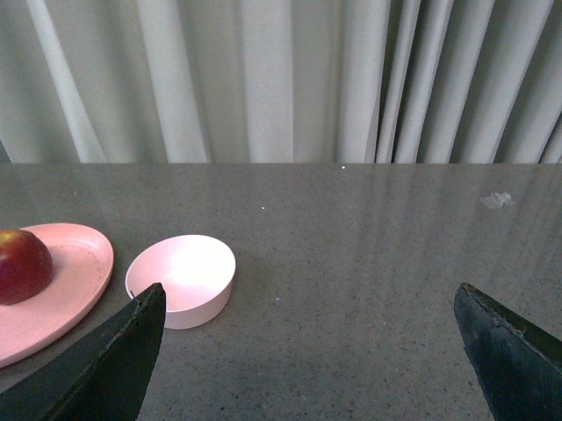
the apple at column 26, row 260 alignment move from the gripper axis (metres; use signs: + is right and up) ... [-0.29, -0.17]
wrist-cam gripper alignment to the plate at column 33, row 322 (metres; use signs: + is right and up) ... [-0.28, -0.22]
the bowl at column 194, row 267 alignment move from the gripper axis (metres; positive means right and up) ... [-0.12, -0.21]
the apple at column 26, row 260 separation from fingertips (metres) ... 0.41
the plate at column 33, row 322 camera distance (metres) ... 0.38
